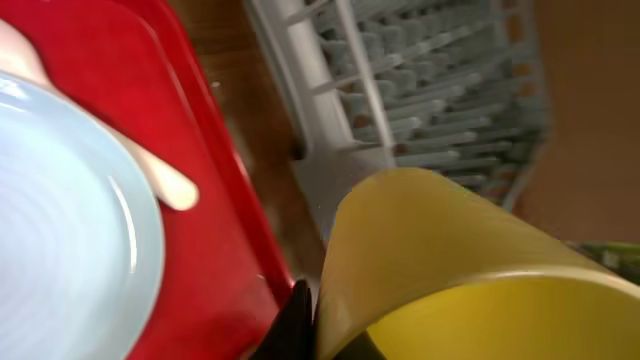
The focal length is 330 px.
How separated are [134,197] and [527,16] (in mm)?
608

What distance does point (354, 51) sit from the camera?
0.204 metres

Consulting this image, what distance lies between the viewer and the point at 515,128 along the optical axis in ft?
1.605

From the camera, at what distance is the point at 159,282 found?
0.622ft

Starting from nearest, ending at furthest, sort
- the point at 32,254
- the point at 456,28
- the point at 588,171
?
1. the point at 32,254
2. the point at 456,28
3. the point at 588,171

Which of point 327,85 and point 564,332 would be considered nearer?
point 564,332

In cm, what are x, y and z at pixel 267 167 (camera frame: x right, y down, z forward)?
(-4.4, -1.1, 27.3)

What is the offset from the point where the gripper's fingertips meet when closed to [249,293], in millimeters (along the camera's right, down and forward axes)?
(-54, 54, 157)

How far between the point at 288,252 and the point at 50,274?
162 mm

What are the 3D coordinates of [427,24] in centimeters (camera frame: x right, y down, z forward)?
(14.1, -20.6, 42.3)

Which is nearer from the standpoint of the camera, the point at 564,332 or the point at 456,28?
the point at 564,332

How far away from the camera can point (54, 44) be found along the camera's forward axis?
17.9cm

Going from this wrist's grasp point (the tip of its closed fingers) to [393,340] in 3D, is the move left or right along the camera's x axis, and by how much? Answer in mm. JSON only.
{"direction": "right", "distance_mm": 27}

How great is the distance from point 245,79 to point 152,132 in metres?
0.087

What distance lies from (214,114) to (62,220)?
0.354 ft

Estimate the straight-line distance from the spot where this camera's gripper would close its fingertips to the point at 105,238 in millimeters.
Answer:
153

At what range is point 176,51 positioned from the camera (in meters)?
0.214

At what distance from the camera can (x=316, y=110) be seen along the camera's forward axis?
24.4cm

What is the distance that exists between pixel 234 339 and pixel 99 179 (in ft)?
0.483

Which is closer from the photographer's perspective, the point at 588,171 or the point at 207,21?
the point at 207,21

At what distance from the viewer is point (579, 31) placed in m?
0.511

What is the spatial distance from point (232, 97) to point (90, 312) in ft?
0.553

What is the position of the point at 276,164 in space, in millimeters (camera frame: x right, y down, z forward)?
(-38, -14, 279)

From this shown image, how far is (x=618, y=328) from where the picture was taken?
0.077 metres

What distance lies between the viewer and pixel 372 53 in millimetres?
351

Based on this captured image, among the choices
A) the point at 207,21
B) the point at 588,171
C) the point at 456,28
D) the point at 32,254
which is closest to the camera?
the point at 32,254

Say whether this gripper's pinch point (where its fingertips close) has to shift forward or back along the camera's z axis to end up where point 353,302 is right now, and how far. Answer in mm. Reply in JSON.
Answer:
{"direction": "back", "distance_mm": 30}
